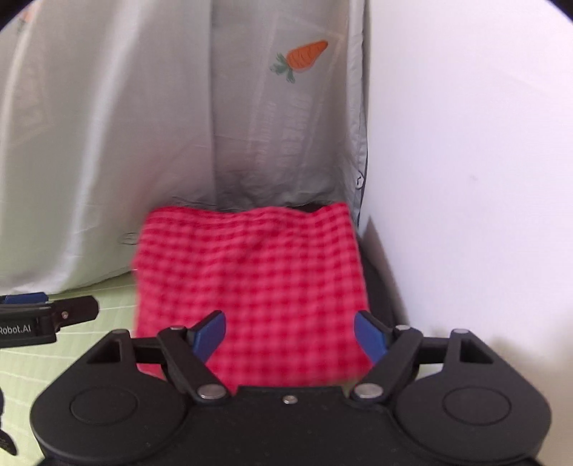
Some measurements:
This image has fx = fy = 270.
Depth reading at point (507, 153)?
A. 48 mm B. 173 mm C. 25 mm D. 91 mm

D

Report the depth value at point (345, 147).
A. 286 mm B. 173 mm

A

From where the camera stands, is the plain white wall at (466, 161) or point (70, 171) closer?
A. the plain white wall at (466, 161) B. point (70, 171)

A

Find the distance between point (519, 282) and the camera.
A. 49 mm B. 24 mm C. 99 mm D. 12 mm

C

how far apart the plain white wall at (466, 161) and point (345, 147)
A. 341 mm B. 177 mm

B

